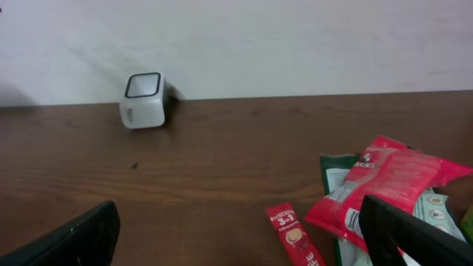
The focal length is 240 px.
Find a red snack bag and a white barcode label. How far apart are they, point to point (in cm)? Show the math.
Red snack bag: at (303, 251), depth ≈ 24.2 cm
White barcode label: at (352, 218), depth ≈ 22.9 cm
Gap in the image plane ≈ 5.8 cm
Depth gap = 24.2 − 22.9 = 1.3 cm
Total distance = √(gap in the image plane² + depth gap²) = √(5.8² + 1.3²) = 5.9 cm
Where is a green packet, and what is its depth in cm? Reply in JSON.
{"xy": [431, 211], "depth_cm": 23.8}
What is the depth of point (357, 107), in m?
0.54
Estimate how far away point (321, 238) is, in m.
0.27
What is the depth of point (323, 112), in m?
0.53
